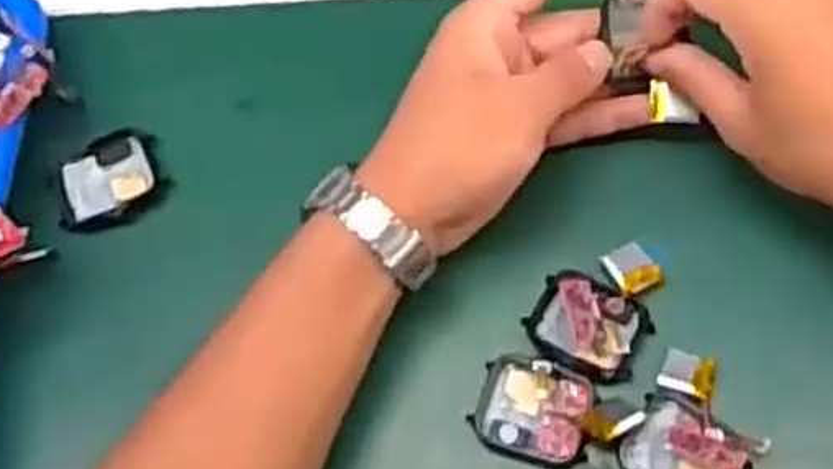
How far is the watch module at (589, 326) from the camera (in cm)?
47.7
